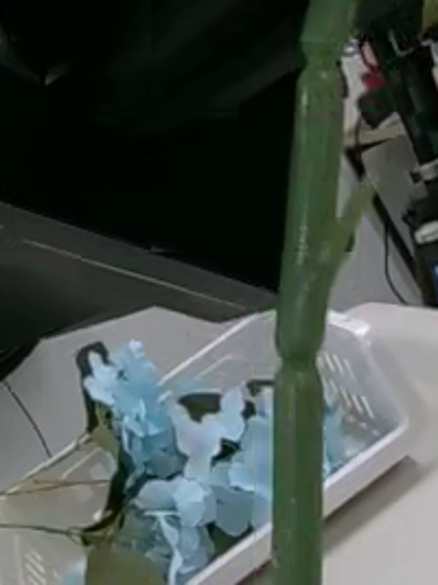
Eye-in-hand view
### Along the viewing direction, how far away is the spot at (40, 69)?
126 mm

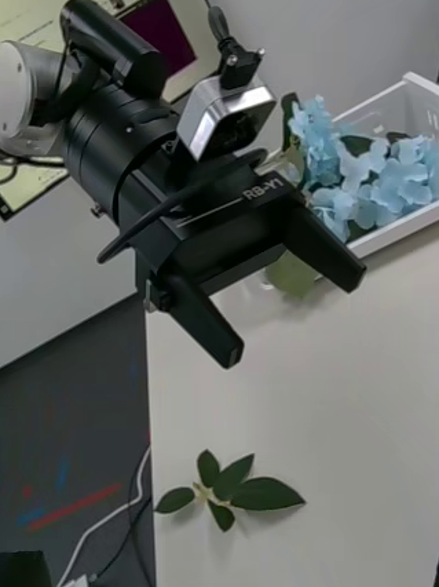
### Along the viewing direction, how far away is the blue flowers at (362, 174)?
721 mm

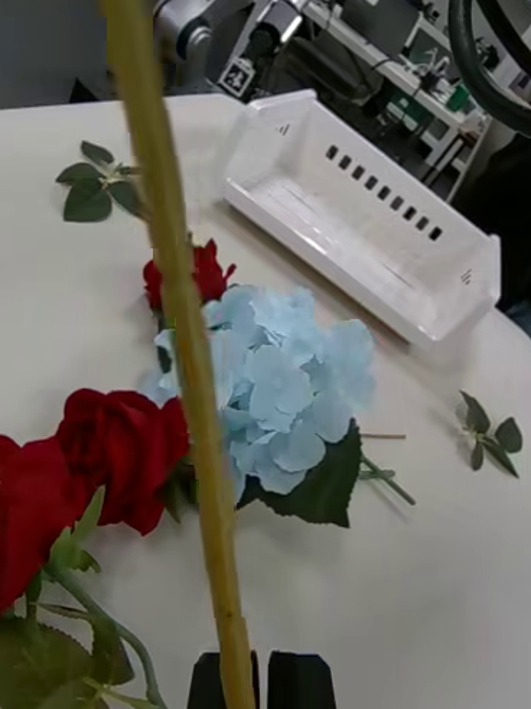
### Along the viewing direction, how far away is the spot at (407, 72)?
2857 mm

